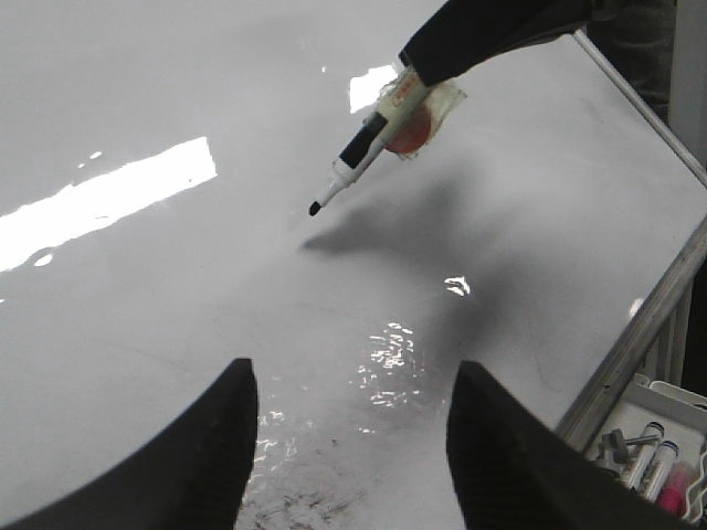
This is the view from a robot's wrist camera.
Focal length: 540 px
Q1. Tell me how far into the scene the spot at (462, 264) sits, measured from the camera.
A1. 334 mm

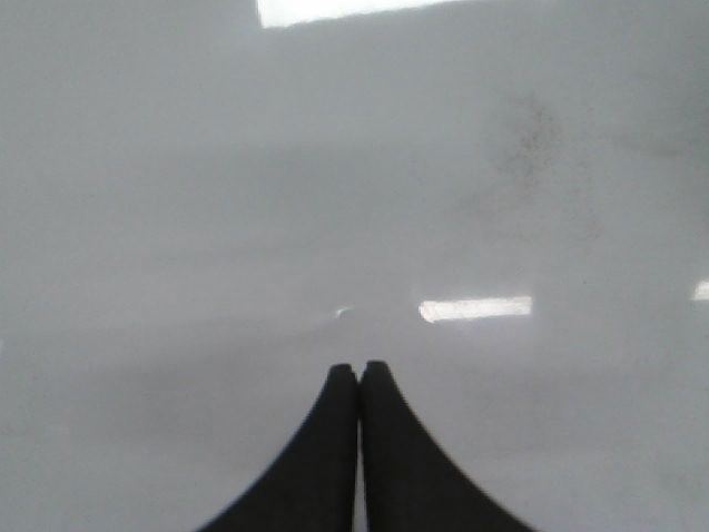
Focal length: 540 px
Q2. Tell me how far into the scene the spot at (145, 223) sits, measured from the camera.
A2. 192 mm

